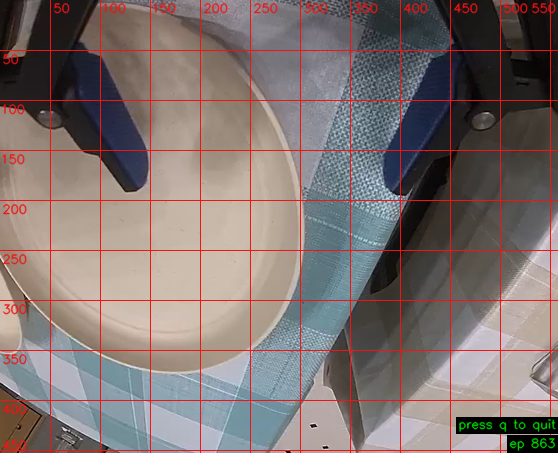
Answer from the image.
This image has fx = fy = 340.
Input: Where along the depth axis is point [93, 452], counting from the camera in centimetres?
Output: ~145.9 cm
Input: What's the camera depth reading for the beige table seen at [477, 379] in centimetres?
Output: ~33.3 cm
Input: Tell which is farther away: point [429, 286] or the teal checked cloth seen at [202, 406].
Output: Point [429, 286]
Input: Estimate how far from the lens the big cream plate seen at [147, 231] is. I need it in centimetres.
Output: ~19.2 cm
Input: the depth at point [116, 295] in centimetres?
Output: ~22.3 cm
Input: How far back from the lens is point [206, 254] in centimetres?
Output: ~19.1 cm
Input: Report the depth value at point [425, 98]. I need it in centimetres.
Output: ~8.5 cm
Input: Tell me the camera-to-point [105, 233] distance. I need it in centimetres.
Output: ~19.8 cm
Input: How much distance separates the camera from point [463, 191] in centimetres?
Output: ~41.6 cm
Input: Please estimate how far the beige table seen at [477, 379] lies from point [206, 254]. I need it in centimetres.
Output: ~36.6 cm
